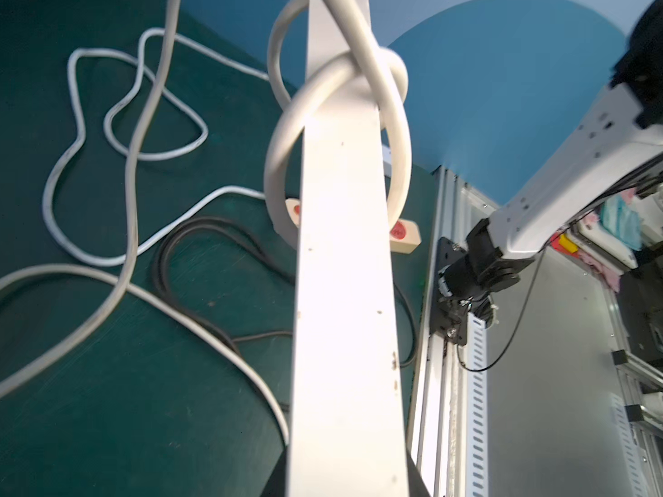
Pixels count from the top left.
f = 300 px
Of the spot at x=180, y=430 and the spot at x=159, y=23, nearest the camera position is the spot at x=180, y=430.
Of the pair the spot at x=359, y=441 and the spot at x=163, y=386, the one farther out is the spot at x=163, y=386.
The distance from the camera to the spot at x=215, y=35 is 0.57 metres.
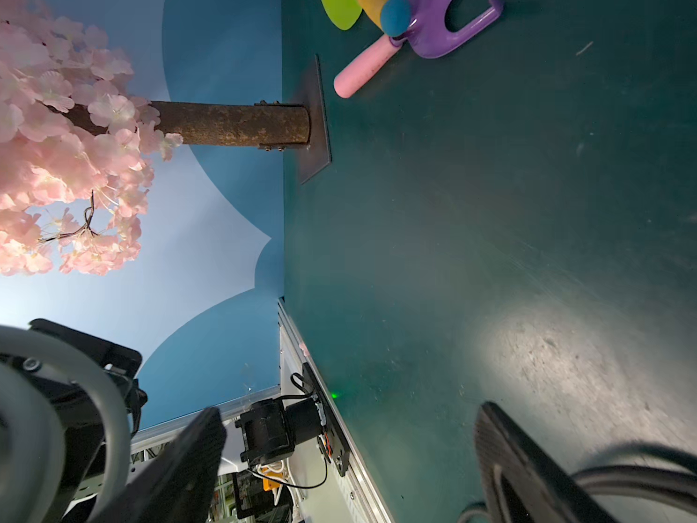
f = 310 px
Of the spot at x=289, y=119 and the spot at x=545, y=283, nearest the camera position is the spot at x=545, y=283.
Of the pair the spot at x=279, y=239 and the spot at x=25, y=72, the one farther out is the spot at x=279, y=239.
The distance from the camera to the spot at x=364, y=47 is 0.33 metres.
